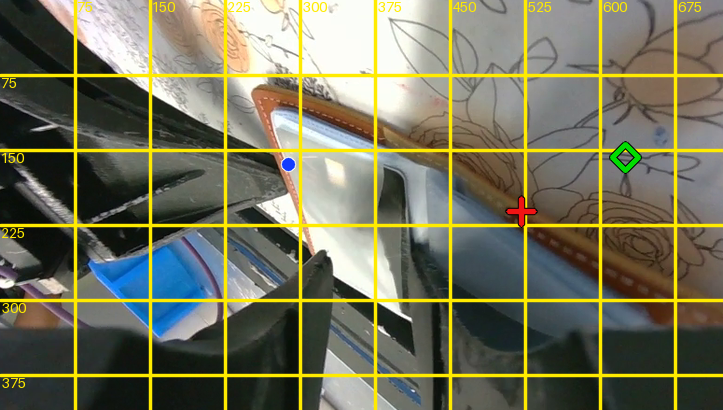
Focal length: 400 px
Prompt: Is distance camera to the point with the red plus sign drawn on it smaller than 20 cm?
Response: yep

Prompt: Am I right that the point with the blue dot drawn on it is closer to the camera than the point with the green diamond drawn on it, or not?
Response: nope

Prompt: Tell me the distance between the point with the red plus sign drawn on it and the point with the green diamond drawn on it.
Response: 2.9 cm

